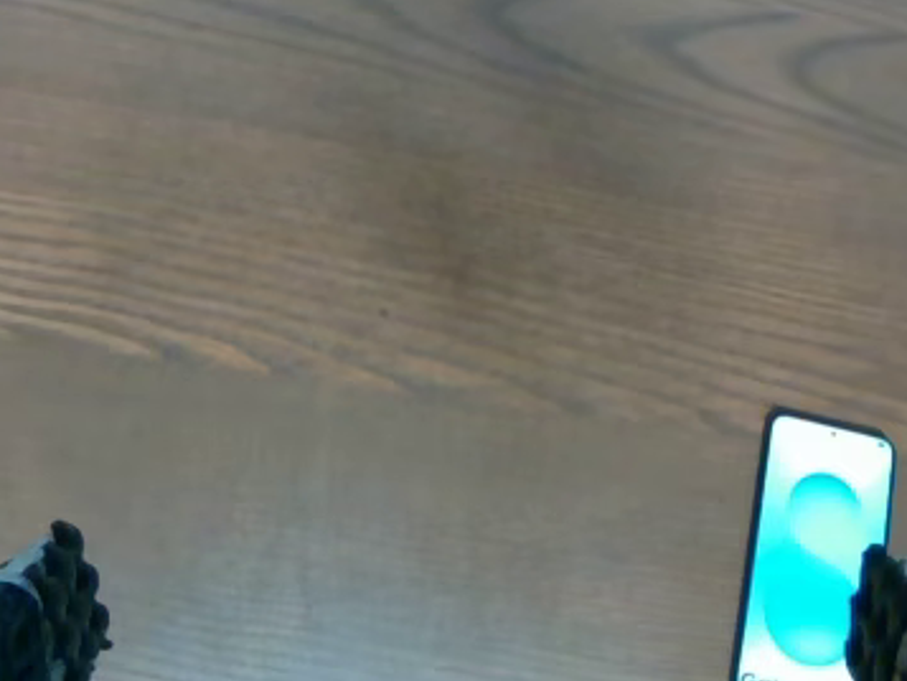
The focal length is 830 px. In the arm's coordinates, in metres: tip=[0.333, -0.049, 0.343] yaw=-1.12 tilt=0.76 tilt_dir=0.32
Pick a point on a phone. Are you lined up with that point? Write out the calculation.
Phone: pixel (821, 514)
Spot straight below the gripper: (392, 572)
Offset right in the picture ≈ 0.234 m
Offset up in the picture ≈ 0.031 m
Picture right, in the arm's axes = (cos(yaw), sin(yaw)) = (cos(-1.12), sin(-1.12)) = (0.436, -0.900)
Picture up, in the arm's axes = (-sin(yaw), cos(yaw)) = (0.900, 0.436)
Move = offset right * picture right + offset up * picture up = 0.234 * (0.436, -0.900) + 0.031 * (0.900, 0.436) = (0.130, -0.197) m
New position = tip + move = (0.333, -0.049) + (0.130, -0.197) = (0.463, -0.246) m
Length of the move = sqrt(0.130^2 + (-0.197)^2) = 0.236 m
Lined up (within 0.02 m)? 0.236 >= 0.02, so no
